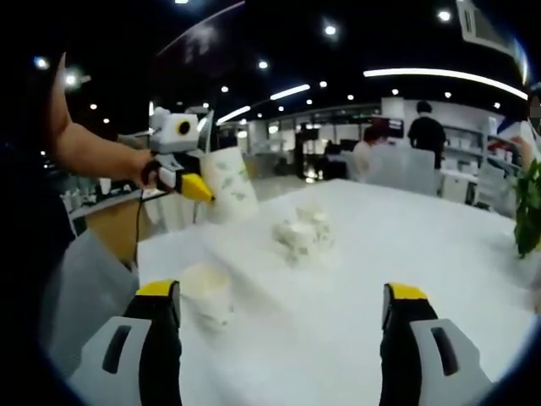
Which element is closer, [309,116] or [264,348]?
[264,348]

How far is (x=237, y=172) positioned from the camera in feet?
0.648

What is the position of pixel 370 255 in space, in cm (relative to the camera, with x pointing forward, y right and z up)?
(36.5, 21.3, -11.4)

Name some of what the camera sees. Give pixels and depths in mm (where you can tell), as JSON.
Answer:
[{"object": "forearm", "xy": [93, 152]}, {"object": "single loose cup", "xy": [208, 294], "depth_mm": 174}]

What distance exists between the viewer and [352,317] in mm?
217

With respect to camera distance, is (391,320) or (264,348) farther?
(264,348)

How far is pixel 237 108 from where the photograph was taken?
4.998m

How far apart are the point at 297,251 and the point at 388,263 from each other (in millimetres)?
206

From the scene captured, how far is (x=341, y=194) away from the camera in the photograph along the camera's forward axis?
0.845 metres

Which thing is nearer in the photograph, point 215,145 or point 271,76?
point 215,145

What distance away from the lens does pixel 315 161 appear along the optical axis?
15.798 ft

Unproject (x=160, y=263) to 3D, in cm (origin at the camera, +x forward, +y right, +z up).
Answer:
(36.4, -29.8, -14.6)

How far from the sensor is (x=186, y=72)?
250.8cm

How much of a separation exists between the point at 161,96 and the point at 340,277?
5.059m

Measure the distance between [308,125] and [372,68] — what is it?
2.749m

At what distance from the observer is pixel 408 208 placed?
61.2 centimetres

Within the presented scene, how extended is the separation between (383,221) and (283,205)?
39.5cm

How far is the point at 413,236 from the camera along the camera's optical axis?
0.408 m
